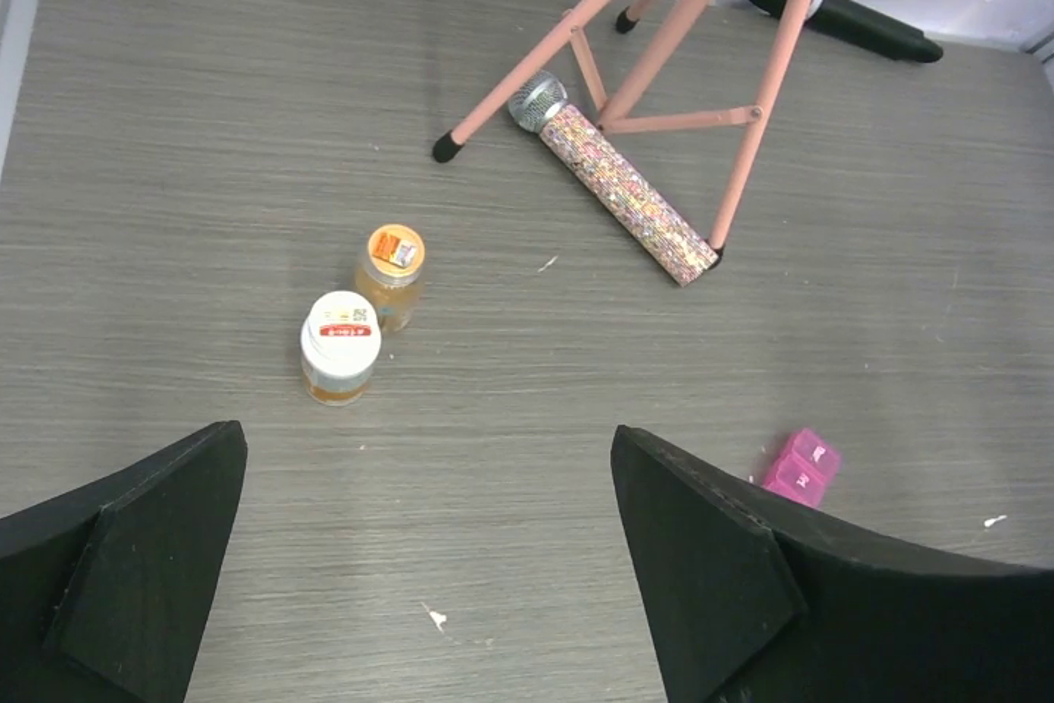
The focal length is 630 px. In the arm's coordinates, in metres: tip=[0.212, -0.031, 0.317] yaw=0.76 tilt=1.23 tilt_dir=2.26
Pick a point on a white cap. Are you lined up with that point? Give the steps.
White cap: pixel (340, 336)
Where the gripper would land if lowered vertically: (344, 532)
Gap right in the image ≈ -0.015 m
Gap up in the image ≈ 0.102 m
Image right, in the arm's axes = (cos(yaw), sin(yaw)) = (cos(0.76), sin(0.76)) = (0.725, 0.689)
Image up, in the arm's axes = (-sin(yaw), cos(yaw)) = (-0.689, 0.725)
Move = gap right × image right + gap up × image up = -0.015 × (0.725, 0.689) + 0.102 × (-0.689, 0.725) = (-0.081, 0.064) m
New position = tip + move = (0.212, -0.031) + (-0.081, 0.064) = (0.131, 0.033) m
Length of the move = √((-0.081)² + 0.064²) = 0.103 m
Lined up (within 0.02 m)? 0.103 ≥ 0.02, so no
